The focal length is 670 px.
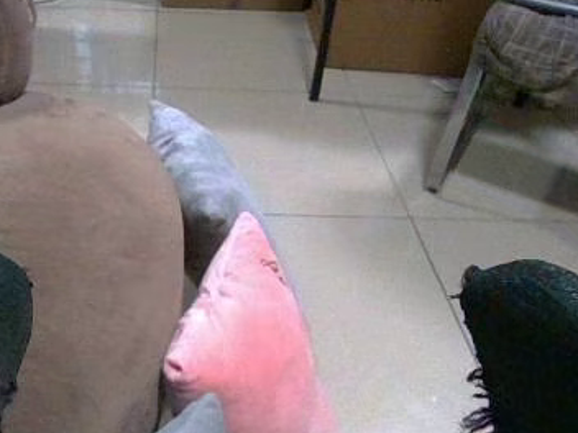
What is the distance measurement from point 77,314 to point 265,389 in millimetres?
229

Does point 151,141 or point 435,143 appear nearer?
point 151,141

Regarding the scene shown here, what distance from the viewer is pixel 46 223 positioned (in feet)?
2.24

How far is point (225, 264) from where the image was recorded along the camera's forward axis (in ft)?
2.63

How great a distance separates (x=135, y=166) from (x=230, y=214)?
0.14 meters

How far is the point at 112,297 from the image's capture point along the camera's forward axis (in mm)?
645

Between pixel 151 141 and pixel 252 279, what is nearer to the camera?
pixel 252 279

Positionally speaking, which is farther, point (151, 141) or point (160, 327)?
point (151, 141)

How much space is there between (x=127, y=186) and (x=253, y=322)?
219mm

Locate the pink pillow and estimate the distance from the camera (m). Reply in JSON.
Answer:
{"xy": [250, 379], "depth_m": 0.710}

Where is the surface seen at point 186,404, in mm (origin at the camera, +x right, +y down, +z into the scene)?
(-104, 188, 662)

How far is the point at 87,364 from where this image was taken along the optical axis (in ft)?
1.91

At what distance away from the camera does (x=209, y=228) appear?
0.86 metres

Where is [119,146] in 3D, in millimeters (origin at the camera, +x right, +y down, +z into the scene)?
(-222, -90, 855)

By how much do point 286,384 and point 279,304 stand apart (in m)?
0.09

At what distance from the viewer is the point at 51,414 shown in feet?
1.77

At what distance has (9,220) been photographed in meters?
0.68

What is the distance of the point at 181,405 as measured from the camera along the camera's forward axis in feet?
2.18
